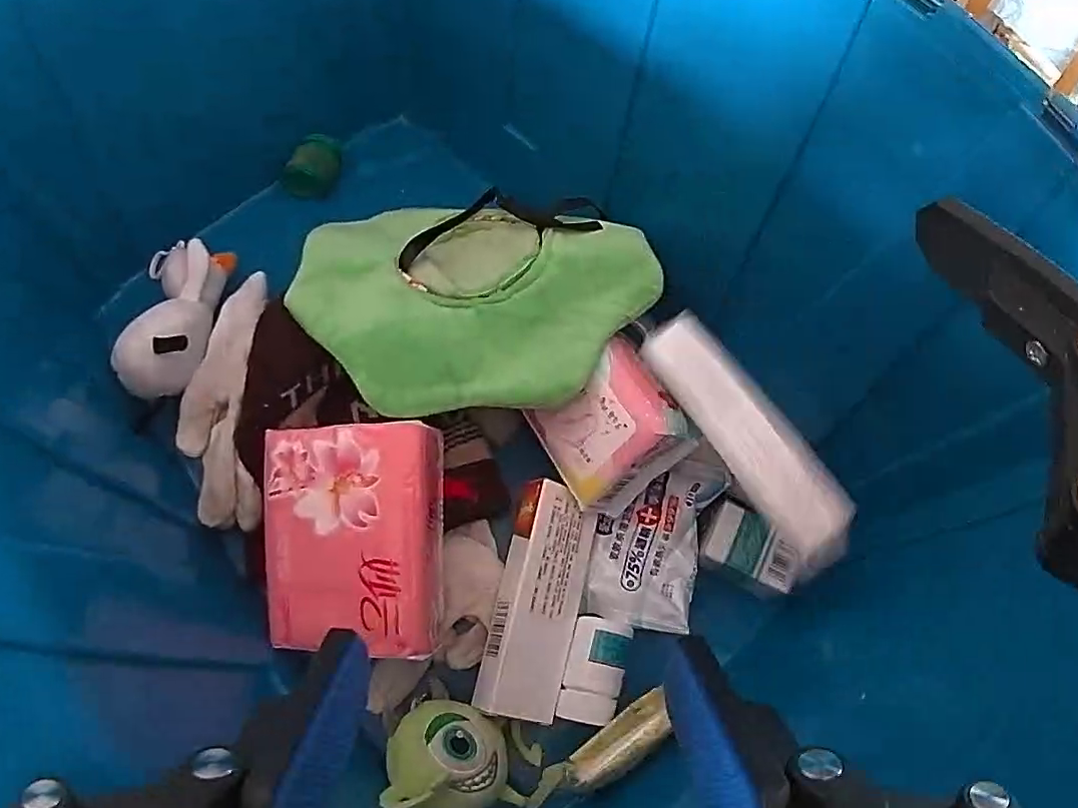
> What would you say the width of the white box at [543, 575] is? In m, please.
0.044 m
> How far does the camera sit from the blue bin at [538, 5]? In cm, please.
25.5 cm
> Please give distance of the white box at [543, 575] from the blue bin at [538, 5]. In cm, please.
30.7 cm
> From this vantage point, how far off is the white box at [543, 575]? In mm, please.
315 mm
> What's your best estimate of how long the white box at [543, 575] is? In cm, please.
12.3 cm
